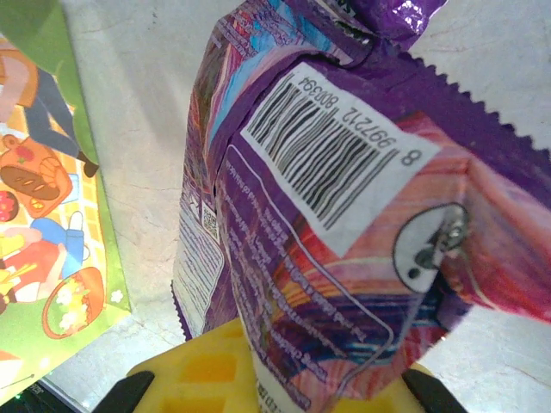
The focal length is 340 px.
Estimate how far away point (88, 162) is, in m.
0.209
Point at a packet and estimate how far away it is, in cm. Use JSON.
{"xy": [366, 206], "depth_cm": 4.8}
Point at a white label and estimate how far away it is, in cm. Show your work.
Pixel: (336, 155)
Edge pixels: (287, 194), (368, 105)
Size in the image = √((368 - 287)² + (194 - 105)²) = 120 px
Physical size ≈ 2.0 cm
Depth = focal length × physical size / size in the image = 340 × 2.0 / 120 = 5.7 cm
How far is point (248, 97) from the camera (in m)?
0.071
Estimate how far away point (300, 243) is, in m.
0.053
